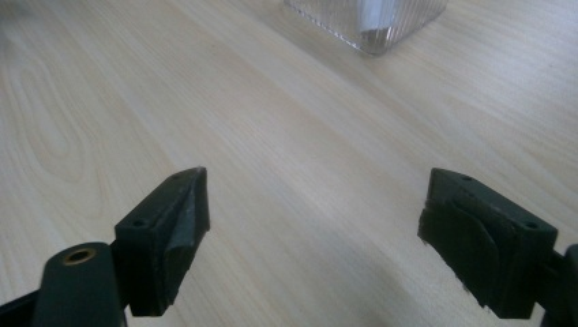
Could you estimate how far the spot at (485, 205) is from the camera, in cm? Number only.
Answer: 7.2
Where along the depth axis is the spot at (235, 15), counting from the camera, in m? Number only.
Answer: 0.233
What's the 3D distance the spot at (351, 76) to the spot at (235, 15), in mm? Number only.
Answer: 111
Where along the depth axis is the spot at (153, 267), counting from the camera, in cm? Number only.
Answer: 6.5
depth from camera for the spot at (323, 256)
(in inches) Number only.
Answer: 5.4
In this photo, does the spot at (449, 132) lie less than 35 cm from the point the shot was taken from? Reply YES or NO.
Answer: YES
